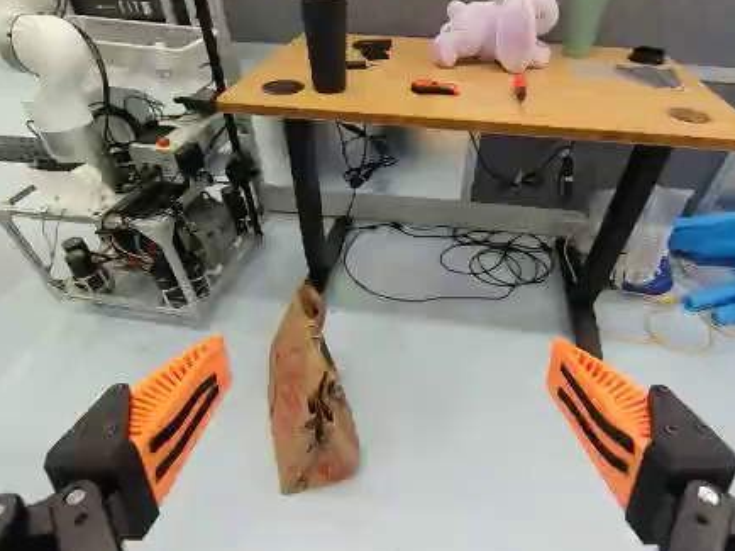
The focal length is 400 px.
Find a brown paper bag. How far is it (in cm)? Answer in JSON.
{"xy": [309, 411], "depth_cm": 78.4}
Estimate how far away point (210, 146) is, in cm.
119.9
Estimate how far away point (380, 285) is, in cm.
142.4
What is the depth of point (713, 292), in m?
1.35
